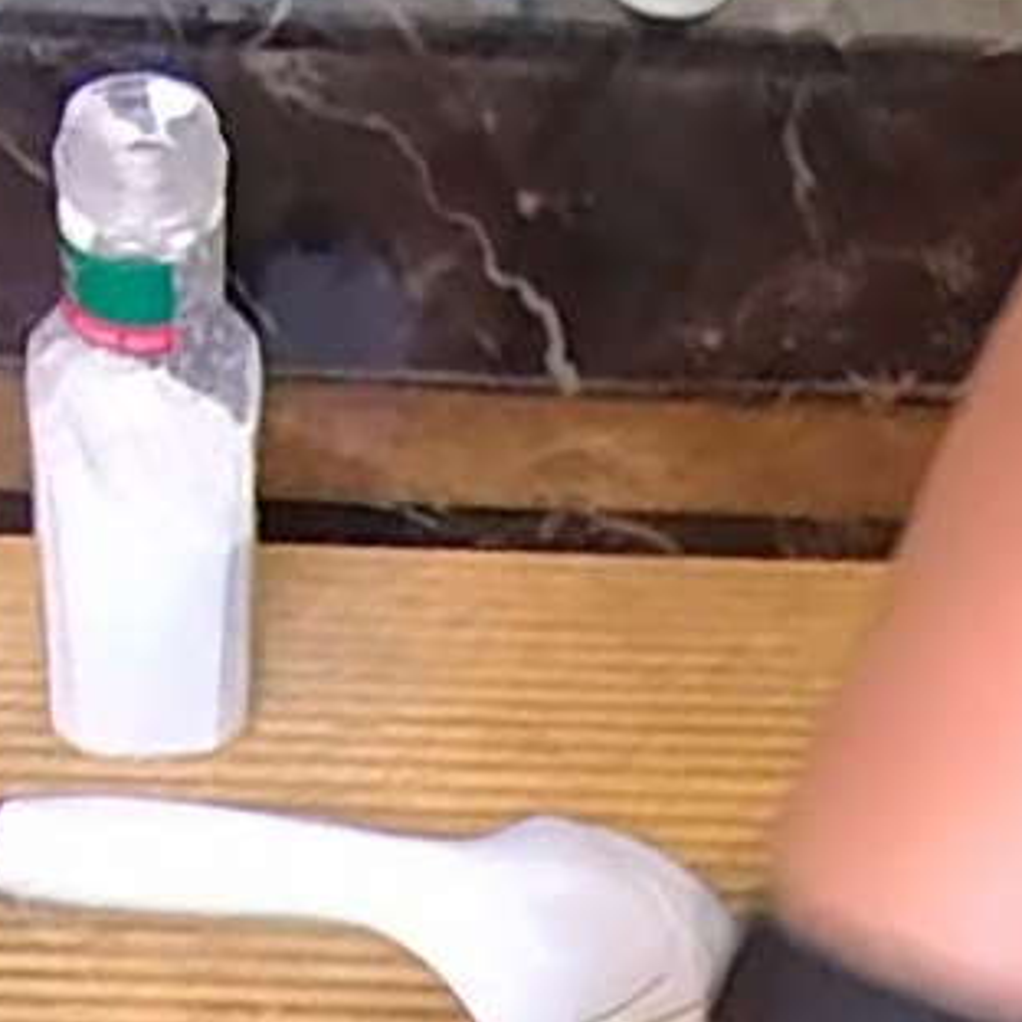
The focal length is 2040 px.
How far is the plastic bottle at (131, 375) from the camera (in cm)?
54.6
